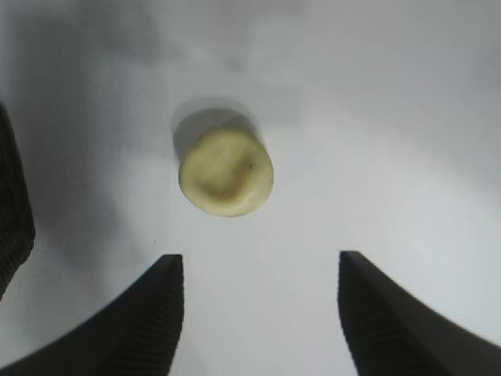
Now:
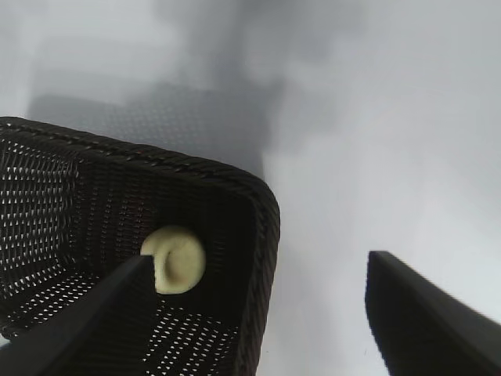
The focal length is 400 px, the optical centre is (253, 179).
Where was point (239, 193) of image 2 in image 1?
out of view
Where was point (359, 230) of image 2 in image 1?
[103, 98]
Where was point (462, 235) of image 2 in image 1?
[212, 71]
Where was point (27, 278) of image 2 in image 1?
out of view
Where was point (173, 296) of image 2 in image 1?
out of view
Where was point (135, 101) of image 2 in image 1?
out of view
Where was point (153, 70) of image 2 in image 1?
out of view
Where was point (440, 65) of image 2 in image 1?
out of view
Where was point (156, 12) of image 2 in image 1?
out of view
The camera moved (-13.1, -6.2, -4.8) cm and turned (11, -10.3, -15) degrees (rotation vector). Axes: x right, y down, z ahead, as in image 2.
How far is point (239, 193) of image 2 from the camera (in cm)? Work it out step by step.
In image 1: out of view, so can't triangulate
Depth by eye ≈ 26.3 cm
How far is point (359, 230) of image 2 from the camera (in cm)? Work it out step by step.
In image 1: (103, 98)
Lens distortion: small
Without the rotation = (103, 98) rotated by (-11, 10.3, 15) degrees = (197, 153)
Disparity in x = 197 − 359 = -162 px
Pixels from centre = 197 − 253 = -56 px
Depth = (focal length × move right − pixels from centre × move ahead) ÷ disparity = (400 × (-13.1) − (-56) × (-4.8)) ÷ (-162) = (-5240 − 268.8) ÷ (-162) = -5508.8 ÷ (-162) = 34.0 cm
